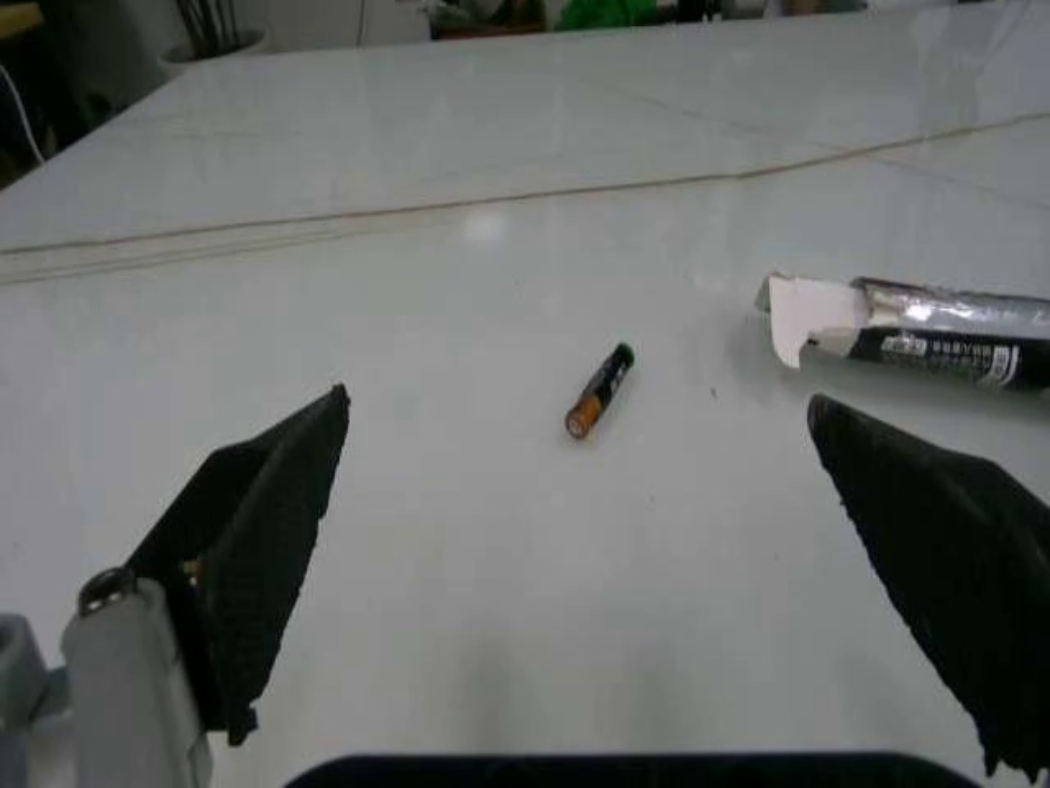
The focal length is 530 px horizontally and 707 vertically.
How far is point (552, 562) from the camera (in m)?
0.17
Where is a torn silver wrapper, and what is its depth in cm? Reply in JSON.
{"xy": [917, 334], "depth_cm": 18.8}
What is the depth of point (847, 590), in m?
0.15
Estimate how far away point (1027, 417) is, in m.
0.18
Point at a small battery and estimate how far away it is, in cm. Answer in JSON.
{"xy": [601, 391], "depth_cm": 19.6}
